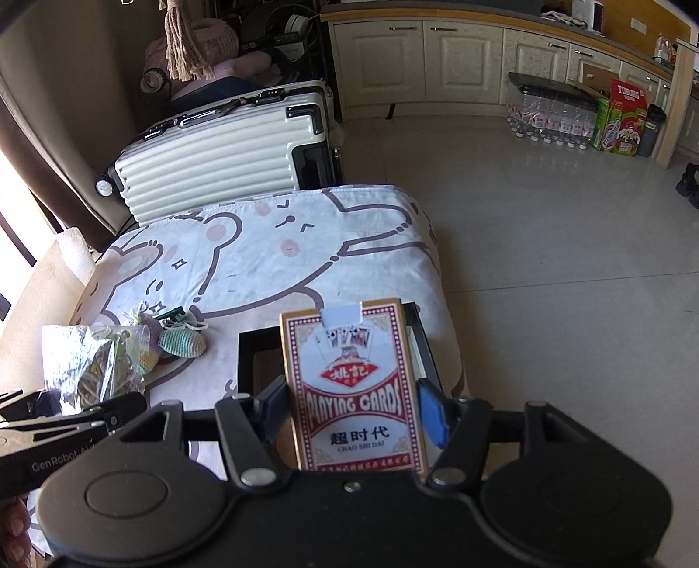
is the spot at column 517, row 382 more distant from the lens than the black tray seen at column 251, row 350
yes
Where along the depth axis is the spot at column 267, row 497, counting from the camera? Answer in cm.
about 5.0 cm
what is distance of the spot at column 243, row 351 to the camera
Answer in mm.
about 332 mm
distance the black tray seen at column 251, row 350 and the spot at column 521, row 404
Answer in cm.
about 43.6 cm
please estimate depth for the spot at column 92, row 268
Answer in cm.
about 58.6 cm
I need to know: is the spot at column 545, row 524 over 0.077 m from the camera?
no
